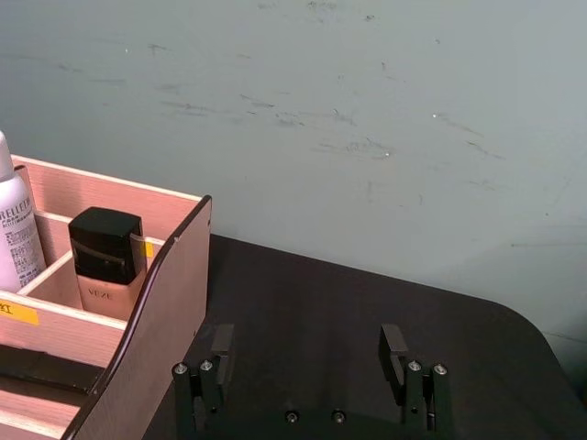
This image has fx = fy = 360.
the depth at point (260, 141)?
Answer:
0.433 m
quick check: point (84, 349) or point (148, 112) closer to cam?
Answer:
point (84, 349)
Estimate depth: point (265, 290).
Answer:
0.411 m
